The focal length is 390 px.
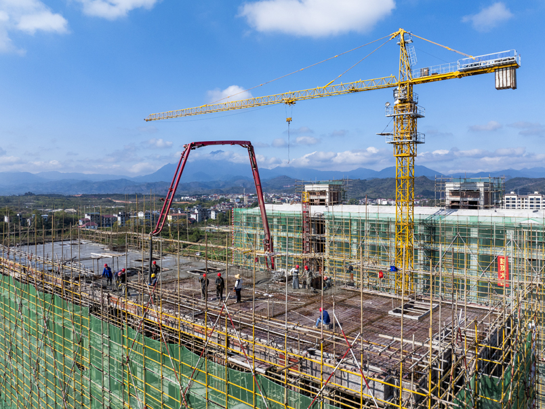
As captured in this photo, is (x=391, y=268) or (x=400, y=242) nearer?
(x=391, y=268)

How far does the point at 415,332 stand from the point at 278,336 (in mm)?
3945

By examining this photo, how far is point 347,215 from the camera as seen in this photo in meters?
28.6

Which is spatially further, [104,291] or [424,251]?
[424,251]

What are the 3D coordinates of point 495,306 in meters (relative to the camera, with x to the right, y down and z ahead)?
(7.28, 3.31, 12.46)

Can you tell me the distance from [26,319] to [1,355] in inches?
186

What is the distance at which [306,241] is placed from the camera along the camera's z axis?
27729 millimetres

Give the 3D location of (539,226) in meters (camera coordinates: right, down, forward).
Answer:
(14.26, 1.16, 20.41)

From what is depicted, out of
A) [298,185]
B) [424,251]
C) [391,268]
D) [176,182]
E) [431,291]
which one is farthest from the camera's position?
[298,185]

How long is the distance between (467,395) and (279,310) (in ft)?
20.4

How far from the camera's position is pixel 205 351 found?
982cm

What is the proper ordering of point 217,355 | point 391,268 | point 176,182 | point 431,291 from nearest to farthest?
point 431,291, point 217,355, point 391,268, point 176,182

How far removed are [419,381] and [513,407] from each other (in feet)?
20.8

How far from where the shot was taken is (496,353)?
11300 mm

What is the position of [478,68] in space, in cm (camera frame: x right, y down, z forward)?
(1478, -978, 2750)

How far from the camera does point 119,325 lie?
43.8 feet

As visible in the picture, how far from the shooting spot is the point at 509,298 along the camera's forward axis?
13.1 m

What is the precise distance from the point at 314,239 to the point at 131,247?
1376 cm

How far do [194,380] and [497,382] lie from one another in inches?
307

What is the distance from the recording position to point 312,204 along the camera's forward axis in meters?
36.0

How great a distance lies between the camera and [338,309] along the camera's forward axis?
43.6 feet

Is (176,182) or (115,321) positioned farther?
(176,182)

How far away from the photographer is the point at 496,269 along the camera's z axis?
71.6 ft
